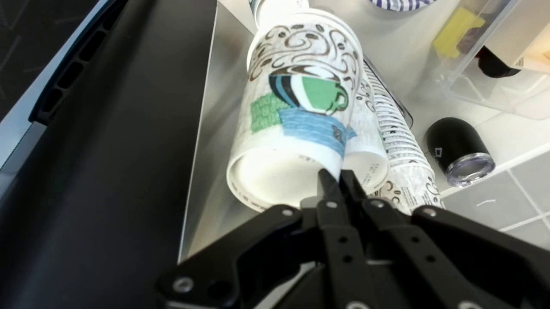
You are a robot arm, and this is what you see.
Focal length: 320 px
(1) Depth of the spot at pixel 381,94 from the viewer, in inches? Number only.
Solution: 16.8
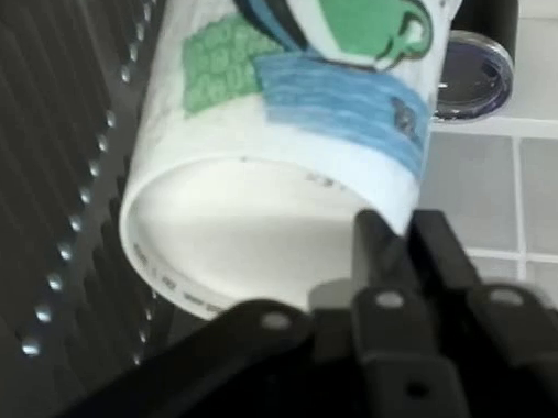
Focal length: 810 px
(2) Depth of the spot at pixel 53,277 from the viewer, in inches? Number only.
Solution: 10.3
